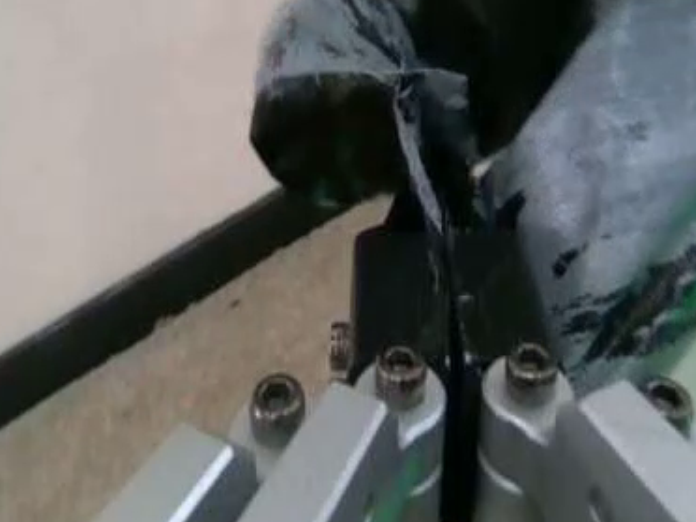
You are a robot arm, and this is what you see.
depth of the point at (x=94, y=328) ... 592 mm
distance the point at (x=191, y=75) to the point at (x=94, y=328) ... 206 mm
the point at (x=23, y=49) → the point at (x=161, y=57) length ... 106 mm
